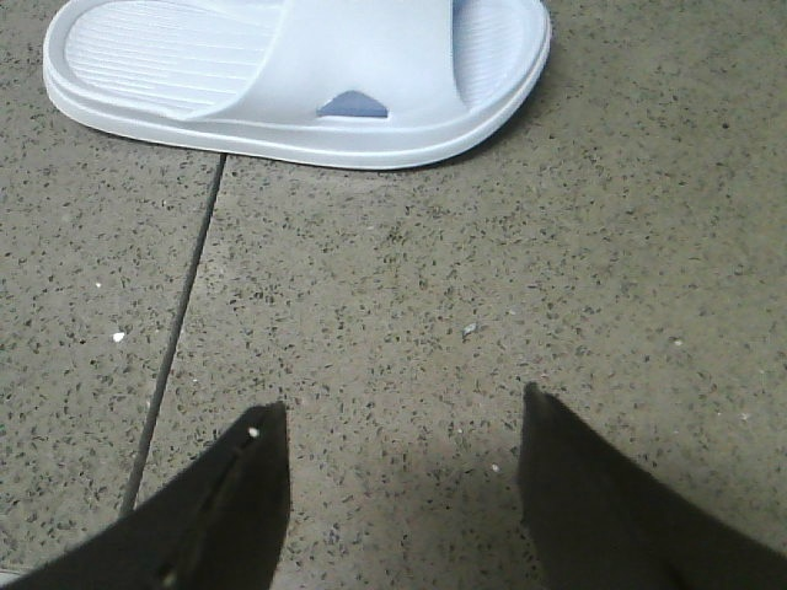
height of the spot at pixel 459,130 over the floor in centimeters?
1.9
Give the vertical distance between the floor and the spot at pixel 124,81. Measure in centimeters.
2.4
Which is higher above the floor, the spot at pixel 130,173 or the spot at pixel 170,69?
spot at pixel 170,69
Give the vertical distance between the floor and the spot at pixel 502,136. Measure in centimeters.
0.0
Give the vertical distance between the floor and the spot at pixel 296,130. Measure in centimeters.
2.1
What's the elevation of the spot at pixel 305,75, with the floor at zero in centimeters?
4.3
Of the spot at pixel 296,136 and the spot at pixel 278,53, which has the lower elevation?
spot at pixel 296,136
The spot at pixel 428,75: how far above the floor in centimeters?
3.6
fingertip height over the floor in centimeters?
10.8
